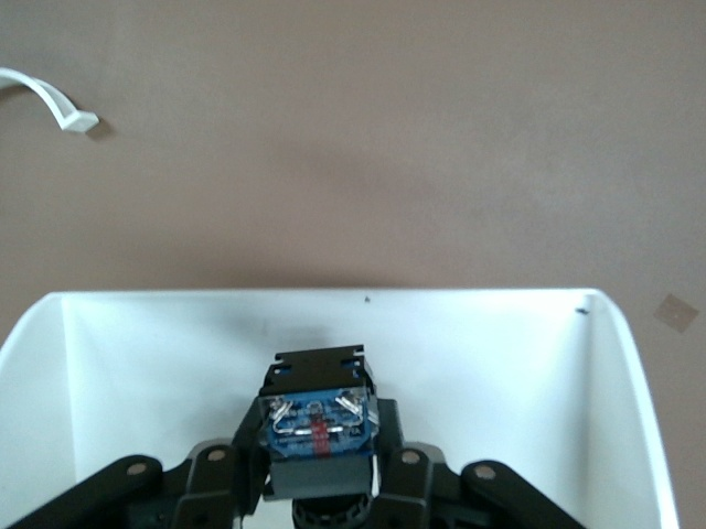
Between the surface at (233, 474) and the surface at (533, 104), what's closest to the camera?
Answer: The surface at (233, 474), I think.
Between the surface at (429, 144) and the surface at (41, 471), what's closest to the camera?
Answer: The surface at (41, 471), I think.
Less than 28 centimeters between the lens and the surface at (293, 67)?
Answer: Nope.
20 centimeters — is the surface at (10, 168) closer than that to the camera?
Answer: Nope.
